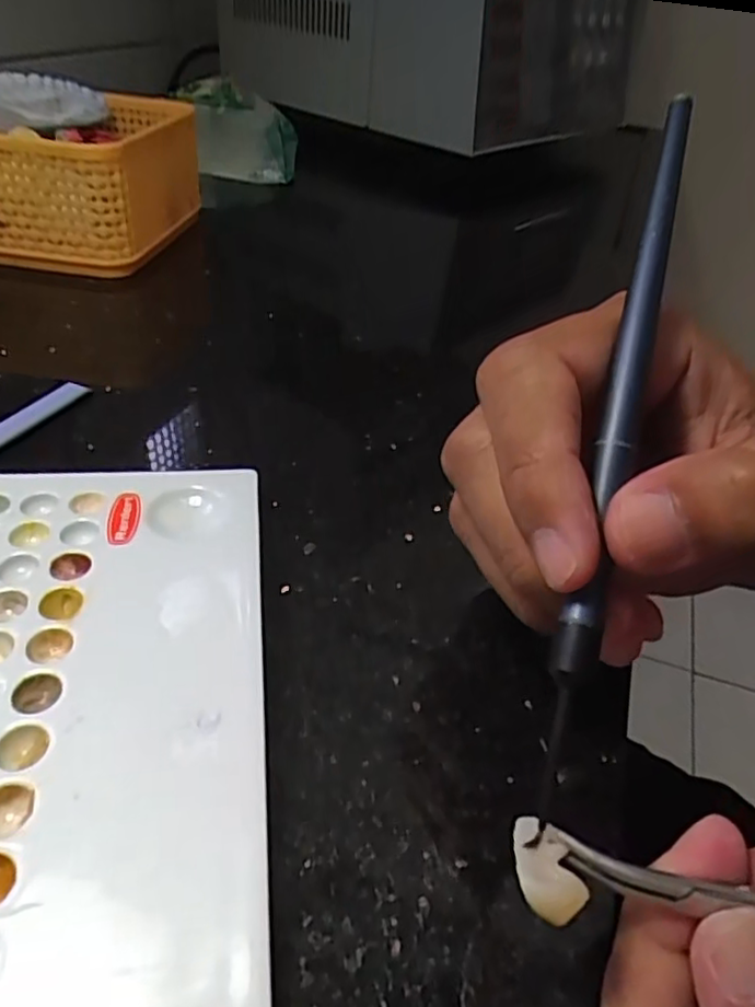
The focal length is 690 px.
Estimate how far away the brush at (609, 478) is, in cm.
14.0
